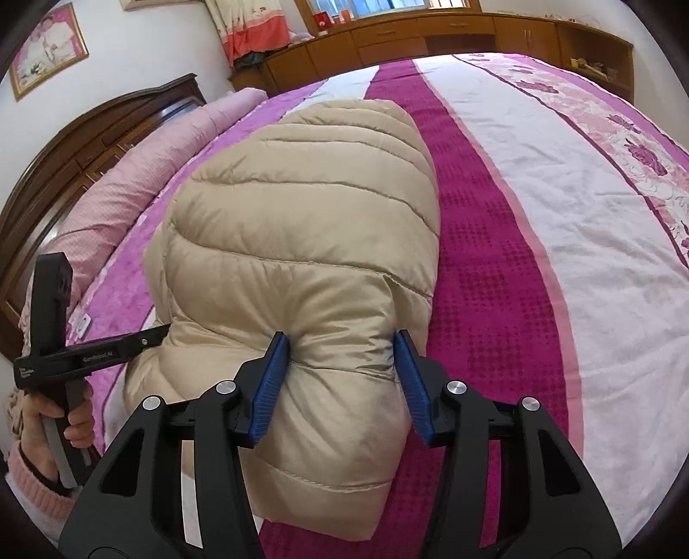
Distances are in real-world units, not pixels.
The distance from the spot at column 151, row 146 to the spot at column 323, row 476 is 44.3 in.
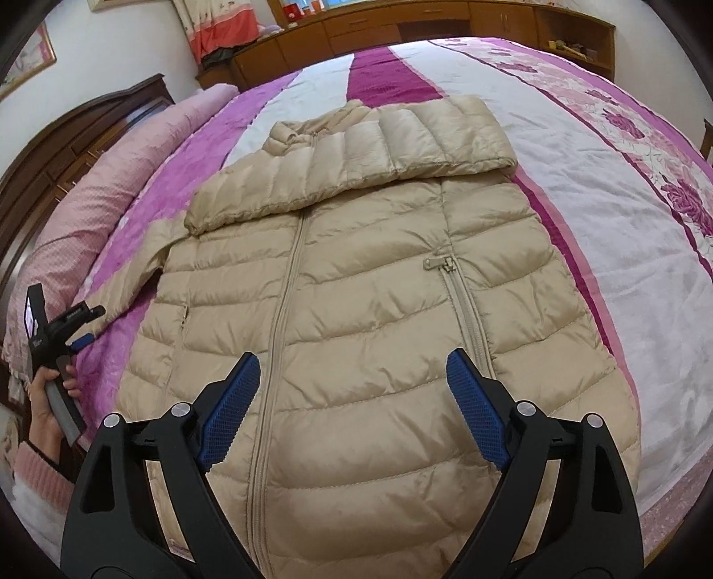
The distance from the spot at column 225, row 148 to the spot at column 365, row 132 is 17.9 in.
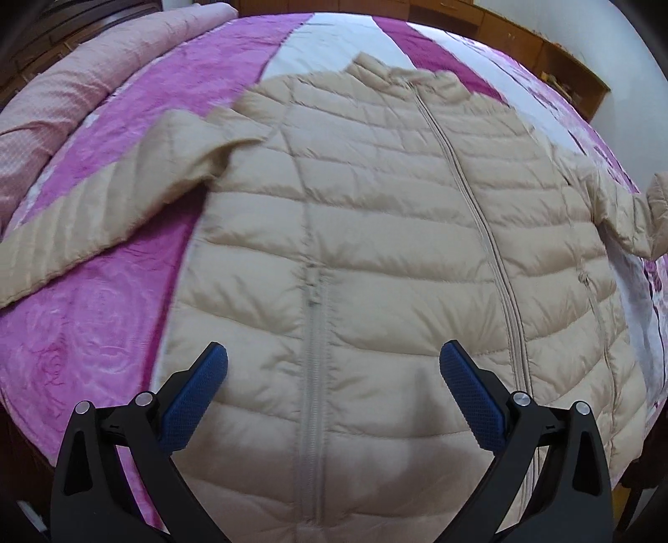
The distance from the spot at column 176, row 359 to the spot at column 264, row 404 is 2.2 in.
